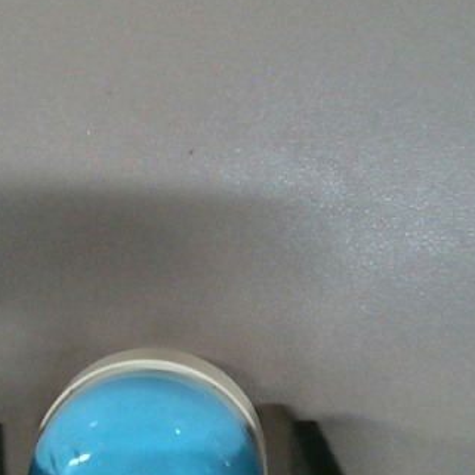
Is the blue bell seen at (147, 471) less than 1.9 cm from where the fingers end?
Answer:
No.
